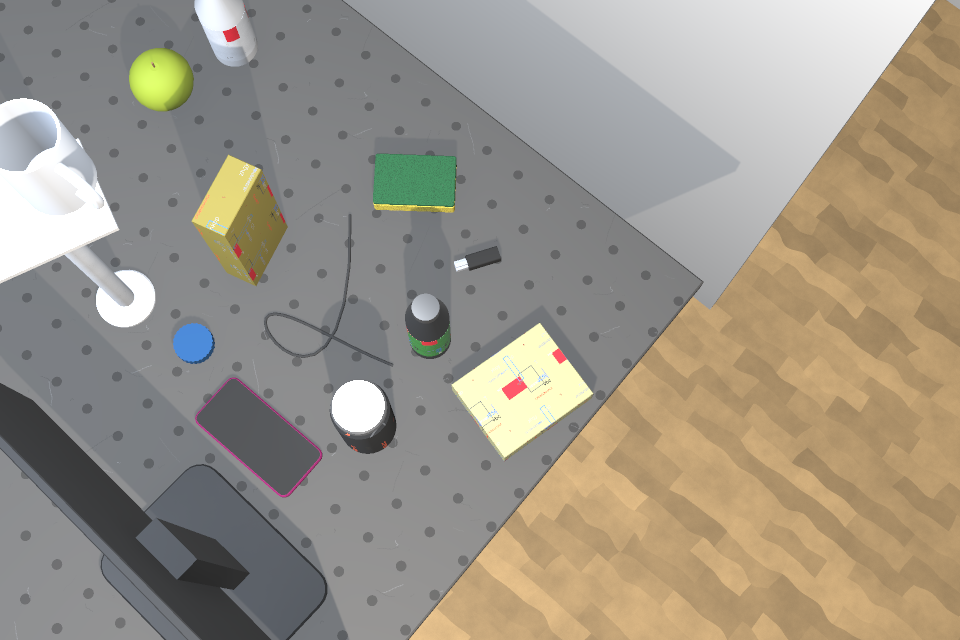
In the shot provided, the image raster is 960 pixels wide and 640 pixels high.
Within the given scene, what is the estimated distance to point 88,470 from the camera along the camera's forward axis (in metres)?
1.246

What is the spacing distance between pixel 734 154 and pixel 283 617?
926mm

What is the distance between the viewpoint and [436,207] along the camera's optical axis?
1474mm

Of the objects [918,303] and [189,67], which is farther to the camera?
[918,303]

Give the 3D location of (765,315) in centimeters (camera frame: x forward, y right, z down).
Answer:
(238.5, 55.6, -0.9)

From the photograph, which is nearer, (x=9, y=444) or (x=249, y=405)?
(x=9, y=444)

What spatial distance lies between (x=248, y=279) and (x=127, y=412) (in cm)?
20.9

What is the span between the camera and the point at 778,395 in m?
2.346

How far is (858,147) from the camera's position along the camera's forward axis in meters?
2.473

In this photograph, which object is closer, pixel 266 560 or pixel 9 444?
pixel 9 444

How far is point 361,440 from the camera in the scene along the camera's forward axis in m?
1.315

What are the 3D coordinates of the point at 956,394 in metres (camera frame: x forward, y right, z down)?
(2.348, 0.913, 0.143)

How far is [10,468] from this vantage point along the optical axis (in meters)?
1.412

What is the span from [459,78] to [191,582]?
1374 millimetres

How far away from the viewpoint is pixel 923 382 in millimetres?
2354

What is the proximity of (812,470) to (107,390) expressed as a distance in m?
1.392

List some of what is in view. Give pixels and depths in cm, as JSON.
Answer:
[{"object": "jar", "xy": [363, 416], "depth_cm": 129.4}, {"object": "mug", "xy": [32, 147], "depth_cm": 114.9}]

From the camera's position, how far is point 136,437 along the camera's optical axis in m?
1.422
